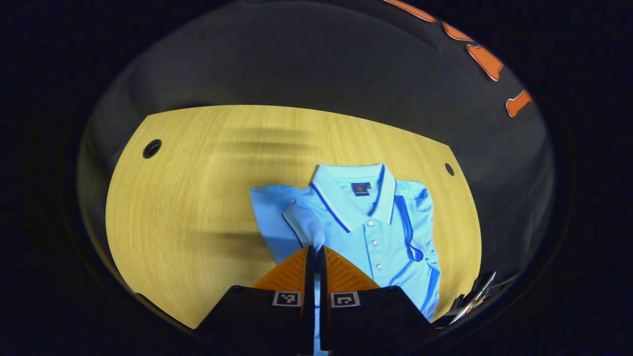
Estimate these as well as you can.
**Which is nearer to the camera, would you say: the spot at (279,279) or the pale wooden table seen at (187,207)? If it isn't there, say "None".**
The spot at (279,279)

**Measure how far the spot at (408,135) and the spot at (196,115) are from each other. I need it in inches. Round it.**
Around 22 in

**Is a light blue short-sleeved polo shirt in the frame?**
Yes

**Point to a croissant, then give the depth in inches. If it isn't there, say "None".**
None

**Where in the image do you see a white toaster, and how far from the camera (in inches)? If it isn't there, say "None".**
None

